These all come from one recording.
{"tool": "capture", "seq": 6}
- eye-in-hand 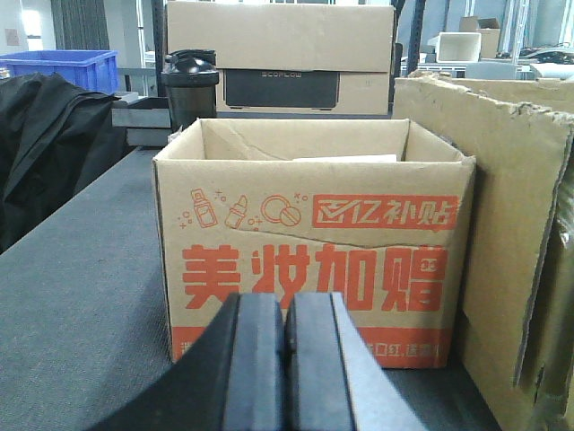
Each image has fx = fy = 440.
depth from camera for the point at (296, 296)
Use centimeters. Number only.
9.7

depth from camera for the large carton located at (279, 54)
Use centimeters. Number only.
90.8

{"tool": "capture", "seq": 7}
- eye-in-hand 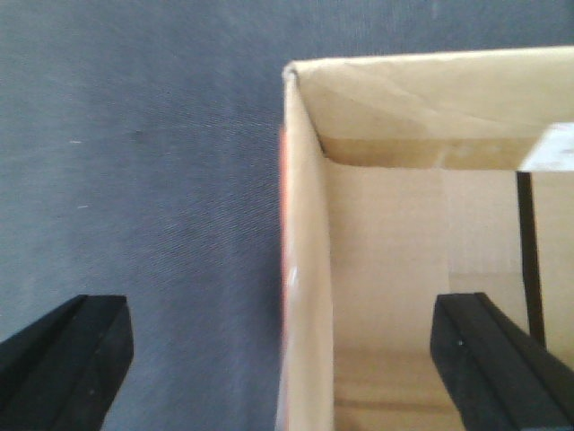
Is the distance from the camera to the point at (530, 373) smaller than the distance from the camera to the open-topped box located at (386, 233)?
Yep

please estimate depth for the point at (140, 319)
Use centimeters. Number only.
29.5

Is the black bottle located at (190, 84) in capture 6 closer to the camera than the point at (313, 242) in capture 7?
Nope

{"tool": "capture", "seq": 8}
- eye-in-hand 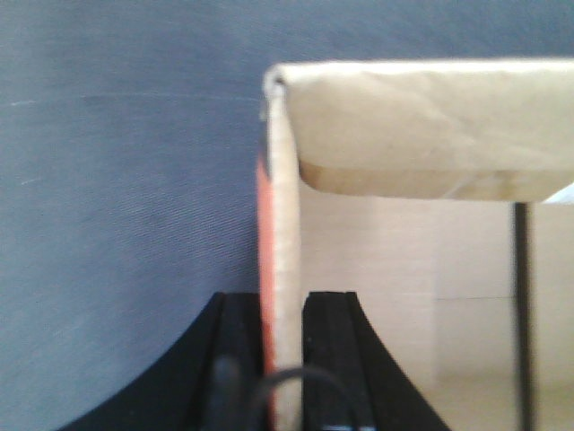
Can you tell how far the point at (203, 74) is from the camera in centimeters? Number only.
26.3

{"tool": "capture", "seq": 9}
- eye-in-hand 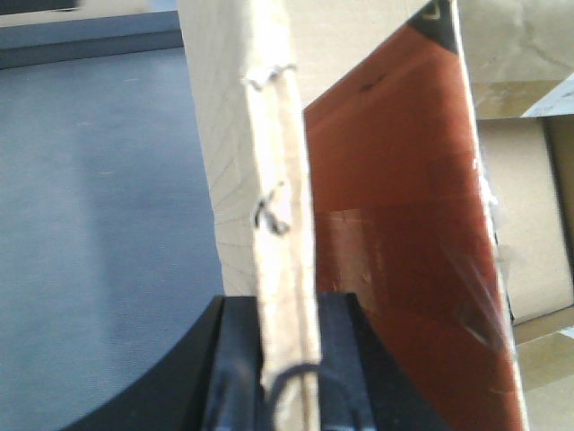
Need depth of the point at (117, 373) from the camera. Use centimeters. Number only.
47.7

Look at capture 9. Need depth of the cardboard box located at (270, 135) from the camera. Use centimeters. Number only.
8.1

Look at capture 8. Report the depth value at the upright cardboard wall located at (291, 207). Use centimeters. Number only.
9.4

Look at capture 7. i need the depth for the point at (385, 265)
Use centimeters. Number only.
28.2

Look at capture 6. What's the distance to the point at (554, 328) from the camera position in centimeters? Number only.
22.1

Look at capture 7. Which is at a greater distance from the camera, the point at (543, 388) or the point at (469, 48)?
point at (469, 48)

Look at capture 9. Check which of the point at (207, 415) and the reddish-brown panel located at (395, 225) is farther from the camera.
reddish-brown panel located at (395, 225)

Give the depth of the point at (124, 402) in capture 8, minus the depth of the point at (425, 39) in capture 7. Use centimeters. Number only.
-21.5

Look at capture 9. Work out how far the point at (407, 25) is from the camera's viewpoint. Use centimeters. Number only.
12.0

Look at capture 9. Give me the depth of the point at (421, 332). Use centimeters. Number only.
14.5

